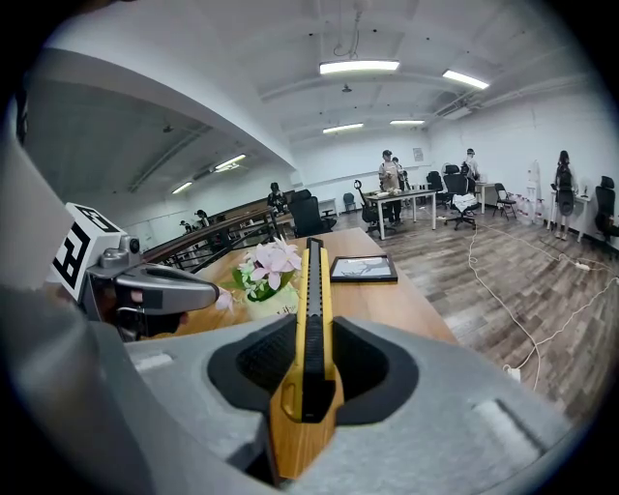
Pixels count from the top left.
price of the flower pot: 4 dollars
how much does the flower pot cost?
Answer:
the flower pot costs 4 dollars.
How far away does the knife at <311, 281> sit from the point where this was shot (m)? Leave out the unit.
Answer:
0.13
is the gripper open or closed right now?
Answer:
closed on an object
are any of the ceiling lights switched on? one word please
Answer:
yes
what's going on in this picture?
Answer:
a gripper holds a yellow and black utility knife over a wooden table with pink flowers and a black-framed picture, in a big room with office chairs and a few people in the background.
